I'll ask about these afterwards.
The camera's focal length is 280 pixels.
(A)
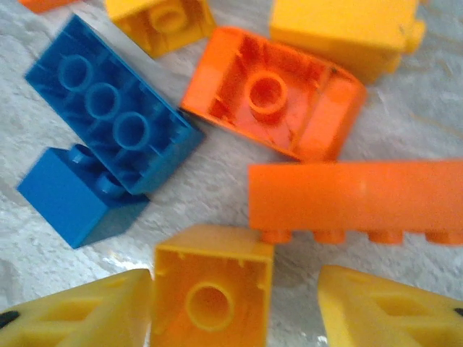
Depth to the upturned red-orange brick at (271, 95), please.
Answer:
9.7 centimetres.
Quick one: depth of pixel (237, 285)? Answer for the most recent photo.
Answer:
7.8 centimetres.
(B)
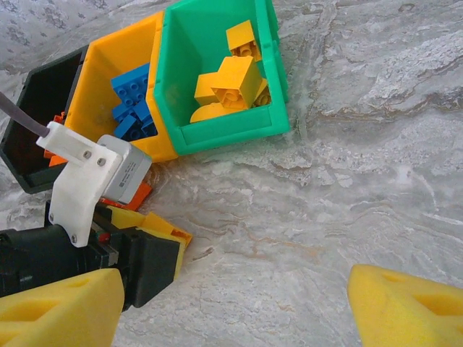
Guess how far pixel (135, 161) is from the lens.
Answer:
19.7 centimetres.
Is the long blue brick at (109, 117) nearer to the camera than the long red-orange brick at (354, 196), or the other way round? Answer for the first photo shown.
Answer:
The long red-orange brick.
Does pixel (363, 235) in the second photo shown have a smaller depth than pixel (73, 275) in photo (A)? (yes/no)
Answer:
No.
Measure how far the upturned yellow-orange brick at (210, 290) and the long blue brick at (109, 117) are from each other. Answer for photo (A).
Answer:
6.8 centimetres.
